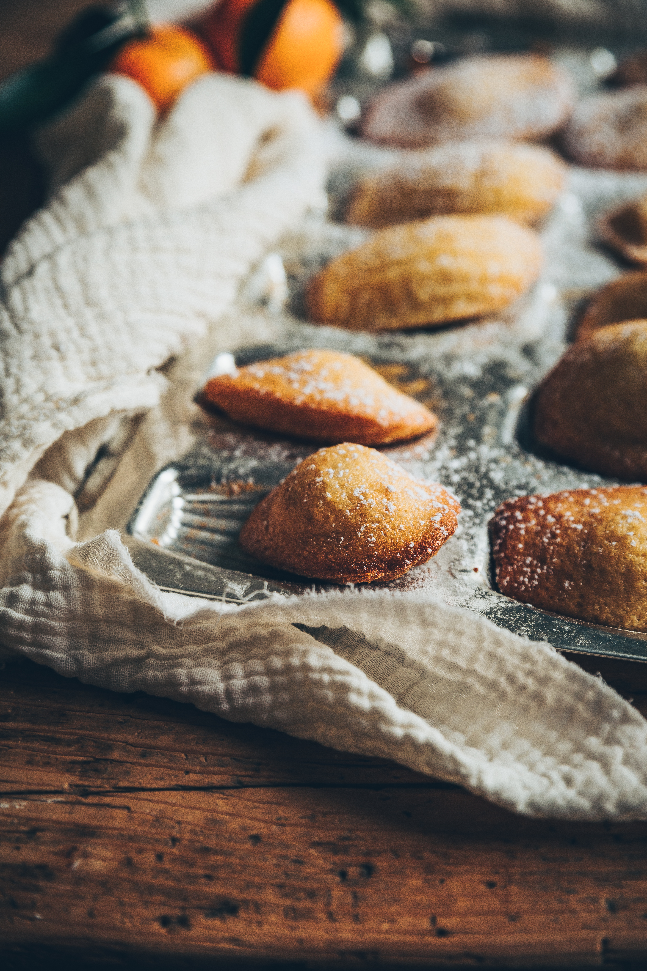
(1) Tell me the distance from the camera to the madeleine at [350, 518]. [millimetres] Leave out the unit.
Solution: 266
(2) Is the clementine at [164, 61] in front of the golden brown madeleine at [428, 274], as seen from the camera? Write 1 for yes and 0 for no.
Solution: 0
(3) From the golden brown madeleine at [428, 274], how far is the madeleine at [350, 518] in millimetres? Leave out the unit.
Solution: 115
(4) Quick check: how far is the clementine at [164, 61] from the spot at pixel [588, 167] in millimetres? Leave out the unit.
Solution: 187
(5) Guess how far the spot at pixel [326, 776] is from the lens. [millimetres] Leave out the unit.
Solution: 247
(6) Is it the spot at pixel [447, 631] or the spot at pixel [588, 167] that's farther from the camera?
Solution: spot at pixel [588, 167]
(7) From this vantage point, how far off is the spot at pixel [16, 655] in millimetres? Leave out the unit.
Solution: 264
